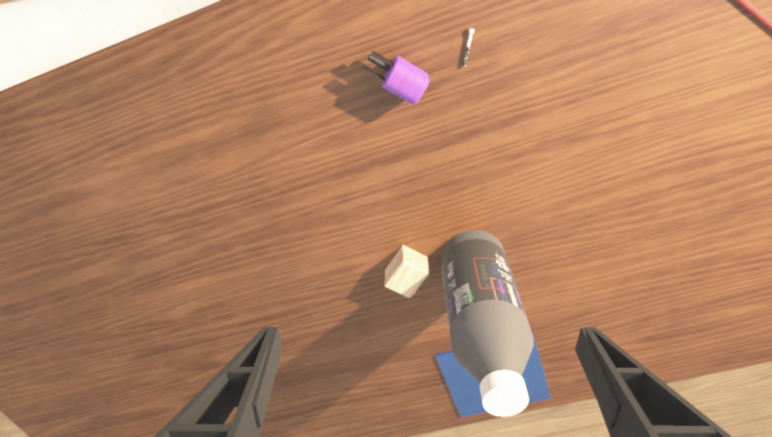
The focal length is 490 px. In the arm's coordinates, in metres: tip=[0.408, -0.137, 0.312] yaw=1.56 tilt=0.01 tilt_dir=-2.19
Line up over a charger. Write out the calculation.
Charger: at (401, 77)
Spot straight below the gripper: (408, 84)
Offset right in the picture ~ -0.006 m
Offset up in the picture ~ 0.005 m
Picture right, in the arm's axes = (cos(yaw), sin(yaw)) = (cos(1.56), sin(1.56)) = (0.011, 1.000)
Picture up, in the arm's axes = (-sin(yaw), cos(yaw)) = (-1.000, 0.011)
Move = offset right * picture right + offset up * picture up = -0.006 * (0.011, 1.000) + 0.005 * (-1.000, 0.011) = (-0.005, -0.006) m
New position = tip + move = (0.408, -0.137) + (-0.005, -0.006) = (0.403, -0.143) m
Distance to move = sqrt((-0.005)**2 + (-0.006)**2) = 0.008 m
Lined up before the move (within 0.02 m)? 0.008 < 0.02, so yes
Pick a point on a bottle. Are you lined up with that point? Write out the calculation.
Bottle: at (487, 319)
Spot straight below the gripper: (408, 84)
Offset right in the picture ~ 0.057 m
Offset up in the picture ~ -0.143 m
Picture right, in the arm's axes = (cos(yaw), sin(yaw)) = (cos(1.56), sin(1.56)) = (0.011, 1.000)
Picture up, in the arm's axes = (-sin(yaw), cos(yaw)) = (-1.000, 0.011)
Move = offset right * picture right + offset up * picture up = 0.057 * (0.011, 1.000) + (-0.143) * (-1.000, 0.011) = (0.144, 0.055) m
New position = tip + move = (0.408, -0.137) + (0.144, 0.055) = (0.552, -0.082) m
Distance to move = sqrt(0.144**2 + 0.055**2) = 0.154 m
Lined up (within 0.02 m)? 0.154 >= 0.02, so no
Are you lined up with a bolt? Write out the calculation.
Bolt: at (468, 45)
Spot straight below the gripper: (408, 84)
Offset right in the picture ~ 0.045 m
Offset up in the picture ~ 0.022 m
Picture right, in the arm's axes = (cos(yaw), sin(yaw)) = (cos(1.56), sin(1.56)) = (0.011, 1.000)
Picture up, in the arm's axes = (-sin(yaw), cos(yaw)) = (-1.000, 0.011)
Move = offset right * picture right + offset up * picture up = 0.045 * (0.011, 1.000) + 0.022 * (-1.000, 0.011) = (-0.022, 0.045) m
New position = tip + move = (0.408, -0.137) + (-0.022, 0.045) = (0.386, -0.092) m
Distance to move = sqrt((-0.022)**2 + 0.045**2) = 0.050 m
Lined up (within 0.02 m)? 0.050 >= 0.02, so no
